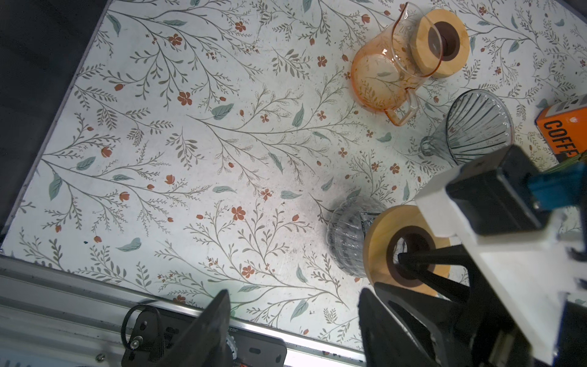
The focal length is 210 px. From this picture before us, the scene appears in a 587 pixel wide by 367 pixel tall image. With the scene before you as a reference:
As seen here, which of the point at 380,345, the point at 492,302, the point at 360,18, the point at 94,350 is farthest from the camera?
the point at 360,18

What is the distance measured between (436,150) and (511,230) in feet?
0.848

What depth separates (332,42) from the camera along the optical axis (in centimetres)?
32.5

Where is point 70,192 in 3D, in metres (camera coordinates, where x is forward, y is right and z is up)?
(0.255, -0.277, -0.010)

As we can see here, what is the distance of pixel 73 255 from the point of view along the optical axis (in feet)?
0.832

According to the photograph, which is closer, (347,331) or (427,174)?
(347,331)

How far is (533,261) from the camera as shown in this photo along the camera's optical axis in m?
0.089

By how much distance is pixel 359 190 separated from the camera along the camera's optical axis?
12.86 inches

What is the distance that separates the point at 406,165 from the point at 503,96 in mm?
246

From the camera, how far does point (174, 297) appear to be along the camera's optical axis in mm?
273

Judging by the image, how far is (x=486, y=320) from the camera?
12.0cm

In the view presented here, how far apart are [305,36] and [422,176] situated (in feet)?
0.932

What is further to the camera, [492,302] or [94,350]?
[94,350]

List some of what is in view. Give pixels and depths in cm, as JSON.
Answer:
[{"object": "grey ribbed dripper", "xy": [476, 127], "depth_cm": 30.3}]

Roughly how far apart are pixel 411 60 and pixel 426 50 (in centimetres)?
2.2

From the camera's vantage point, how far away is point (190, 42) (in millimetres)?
286

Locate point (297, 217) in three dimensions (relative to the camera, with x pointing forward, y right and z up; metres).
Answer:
(0.307, 0.005, -0.047)

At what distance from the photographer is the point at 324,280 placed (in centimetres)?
31.1
